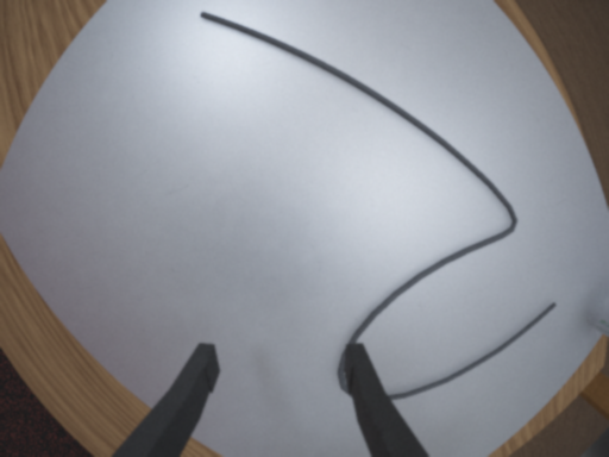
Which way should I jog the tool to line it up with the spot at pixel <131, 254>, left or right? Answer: left
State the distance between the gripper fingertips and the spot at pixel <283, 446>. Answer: 0.140 m
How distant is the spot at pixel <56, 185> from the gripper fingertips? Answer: 0.182 m
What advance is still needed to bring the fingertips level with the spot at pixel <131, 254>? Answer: 0.050 m
